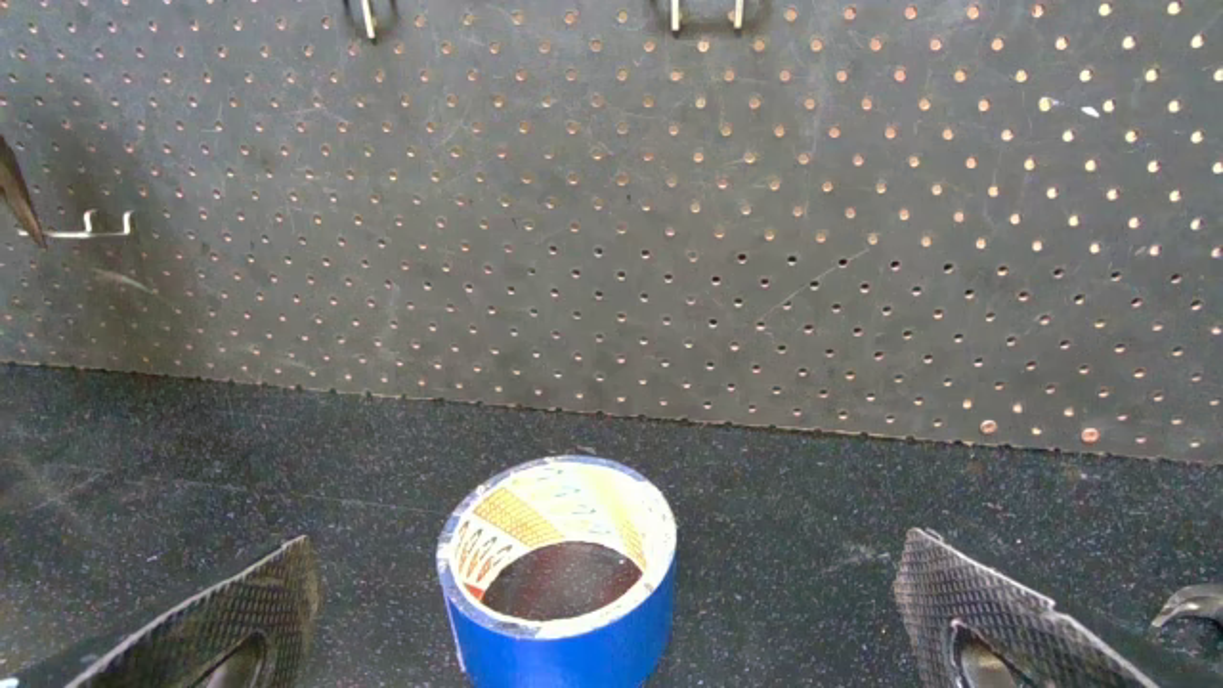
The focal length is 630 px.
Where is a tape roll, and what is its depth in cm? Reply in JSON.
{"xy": [570, 507], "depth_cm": 27.6}
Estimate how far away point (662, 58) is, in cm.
29.6
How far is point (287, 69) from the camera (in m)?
0.333
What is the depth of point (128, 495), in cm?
33.5
